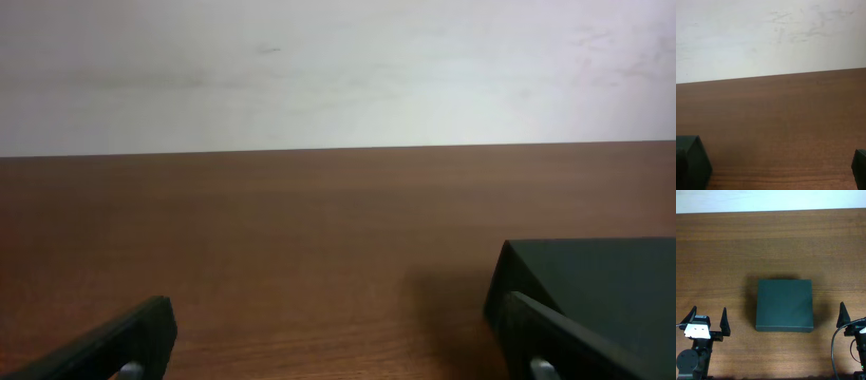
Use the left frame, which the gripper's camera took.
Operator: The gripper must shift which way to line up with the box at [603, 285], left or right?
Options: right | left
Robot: right
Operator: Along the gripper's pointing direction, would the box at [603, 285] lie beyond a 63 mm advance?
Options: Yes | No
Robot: Yes
